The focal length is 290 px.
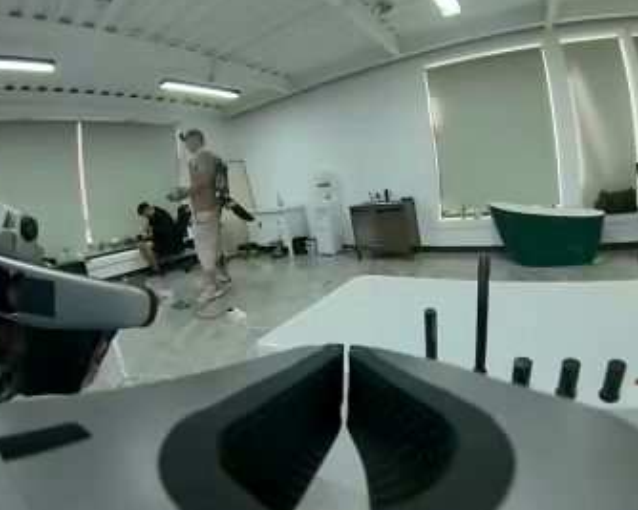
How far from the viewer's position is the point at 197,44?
272.1 cm

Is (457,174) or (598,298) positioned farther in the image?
(457,174)

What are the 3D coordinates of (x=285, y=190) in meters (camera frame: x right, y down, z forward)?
(-0.616, -1.162, 5.098)

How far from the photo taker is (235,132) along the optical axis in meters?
5.491

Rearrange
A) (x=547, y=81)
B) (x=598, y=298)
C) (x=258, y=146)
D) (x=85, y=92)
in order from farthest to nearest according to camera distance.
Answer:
(x=258, y=146) > (x=85, y=92) > (x=547, y=81) > (x=598, y=298)

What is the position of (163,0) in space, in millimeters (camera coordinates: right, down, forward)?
(-1483, -2193, 1812)

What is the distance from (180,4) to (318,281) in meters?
3.226

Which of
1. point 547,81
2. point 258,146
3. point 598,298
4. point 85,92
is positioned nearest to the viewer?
point 598,298

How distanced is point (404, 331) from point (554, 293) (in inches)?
27.74

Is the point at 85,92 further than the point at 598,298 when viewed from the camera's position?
Yes

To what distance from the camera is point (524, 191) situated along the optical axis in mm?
3106

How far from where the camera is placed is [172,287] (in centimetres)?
371.0

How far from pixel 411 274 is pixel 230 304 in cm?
199.4

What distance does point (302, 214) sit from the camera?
4.970 m

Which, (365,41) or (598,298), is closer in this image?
(598,298)

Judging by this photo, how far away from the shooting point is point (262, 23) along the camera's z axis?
97.55 inches

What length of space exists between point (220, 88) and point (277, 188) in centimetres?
211.4

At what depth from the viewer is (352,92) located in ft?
12.820

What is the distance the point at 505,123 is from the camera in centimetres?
298.0

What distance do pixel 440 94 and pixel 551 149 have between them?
165.7cm

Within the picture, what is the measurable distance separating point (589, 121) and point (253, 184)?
5571mm

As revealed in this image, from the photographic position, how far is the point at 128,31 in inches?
84.32

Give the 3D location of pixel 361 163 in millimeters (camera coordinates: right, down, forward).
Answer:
(648, -1380, 4153)
